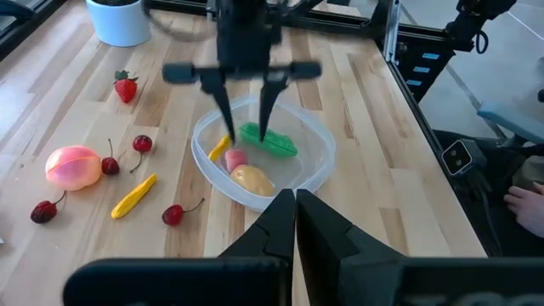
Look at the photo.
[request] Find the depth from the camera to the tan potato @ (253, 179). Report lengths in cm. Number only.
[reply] 34.9
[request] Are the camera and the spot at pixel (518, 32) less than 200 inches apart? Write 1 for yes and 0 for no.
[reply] 1
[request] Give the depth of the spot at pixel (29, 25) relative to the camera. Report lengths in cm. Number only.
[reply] 50.3
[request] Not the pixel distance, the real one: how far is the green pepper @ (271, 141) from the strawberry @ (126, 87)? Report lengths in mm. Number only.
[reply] 242
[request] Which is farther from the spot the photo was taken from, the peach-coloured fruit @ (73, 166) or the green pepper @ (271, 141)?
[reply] green pepper
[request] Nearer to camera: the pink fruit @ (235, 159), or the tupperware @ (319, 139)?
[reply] pink fruit
